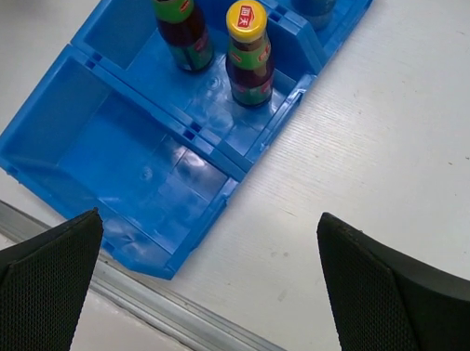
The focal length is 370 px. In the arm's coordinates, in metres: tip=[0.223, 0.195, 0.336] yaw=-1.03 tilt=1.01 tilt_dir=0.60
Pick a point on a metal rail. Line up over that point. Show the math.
Metal rail: pixel (205, 331)
Going straight down, the gripper lands at: (245, 223)
Offset right in the image ≈ -0.052 m
Offset up in the image ≈ -0.139 m
Image right, in the arm's axes = (cos(yaw), sin(yaw)) = (cos(-1.03), sin(-1.03)) = (0.515, -0.857)
Image up, in the arm's axes = (-sin(yaw), cos(yaw)) = (0.857, 0.515)
Move = offset right * image right + offset up * image up = -0.052 * (0.515, -0.857) + (-0.139) * (0.857, 0.515) = (-0.146, -0.027) m
New position = tip + move = (0.223, 0.195) + (-0.146, -0.027) = (0.077, 0.168) m
Length of the move = sqrt((-0.146)^2 + (-0.027)^2) = 0.148 m
Lined up before the move (within 0.02 m)? 0.148 >= 0.02, so no
